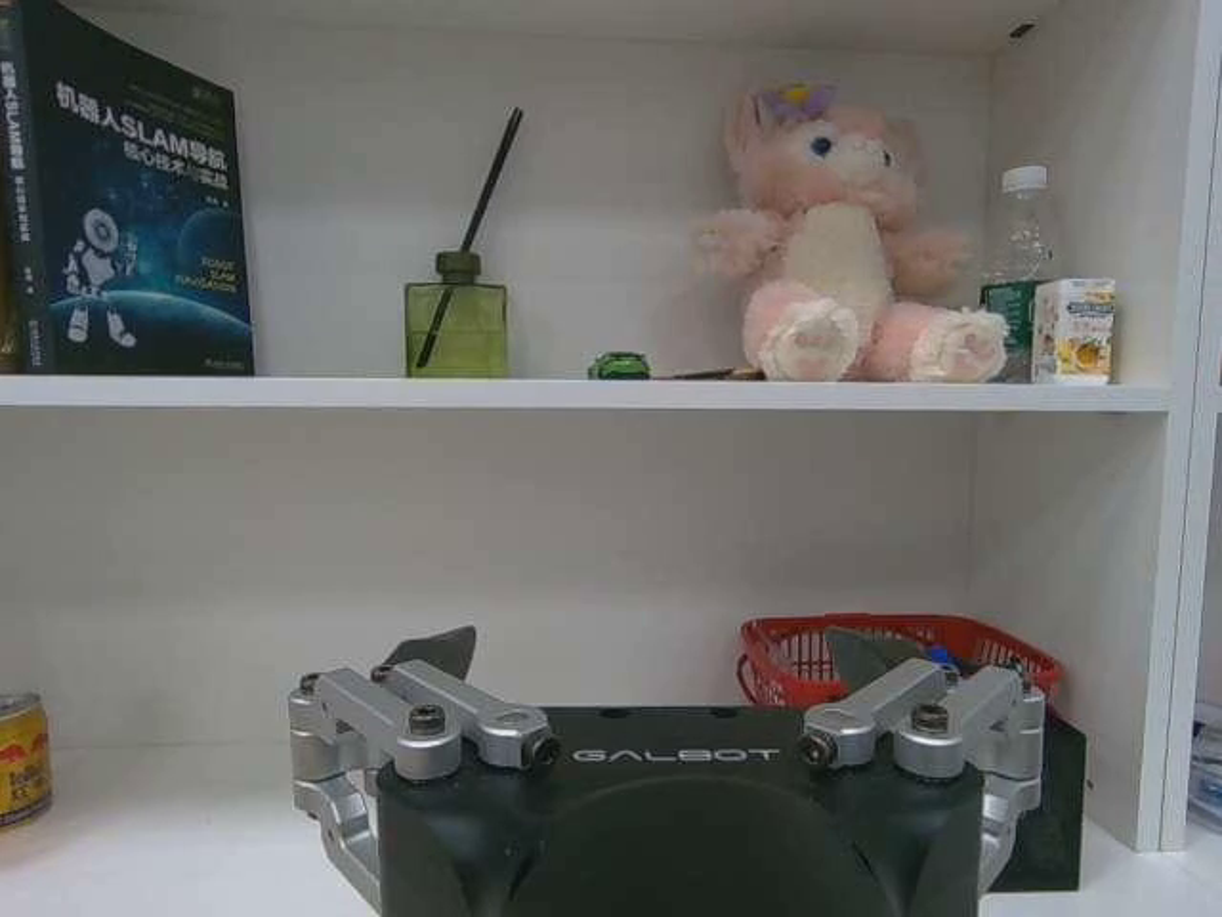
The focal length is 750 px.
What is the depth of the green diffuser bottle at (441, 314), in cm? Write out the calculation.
Physical span ≈ 8.9 cm
Edges: (405, 314), (506, 314)
Span in pixels = 506 - 405 = 101 px
Depth = focal length * physical span / span in pixels = 750 * 8.9 / 101 = 66.1 cm
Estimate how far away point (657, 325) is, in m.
0.725
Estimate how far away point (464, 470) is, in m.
0.721
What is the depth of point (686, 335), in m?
0.729
